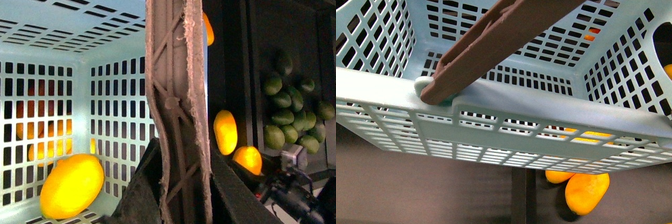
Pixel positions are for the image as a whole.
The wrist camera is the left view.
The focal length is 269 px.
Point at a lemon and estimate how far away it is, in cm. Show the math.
Location: (72, 186)
Edges: (49, 172), (93, 201)
Apparent size = sqrt((93 - 49)^2 + (201 - 172)^2) = 53 px
Real size ≈ 6.7 cm
Distance from the camera = focal length * real size / apparent size = 269 * 6.7 / 53 = 34.0 cm
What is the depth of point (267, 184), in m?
0.435
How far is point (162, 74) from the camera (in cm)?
7.8
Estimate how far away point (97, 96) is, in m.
0.378
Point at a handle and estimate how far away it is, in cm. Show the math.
Location: (174, 57)
Edges: (145, 86), (206, 83)
Apparent size = sqrt((206 - 145)^2 + (86 - 83)^2) = 61 px
Real size ≈ 1.7 cm
Distance from the camera = focal length * real size / apparent size = 269 * 1.7 / 61 = 7.5 cm
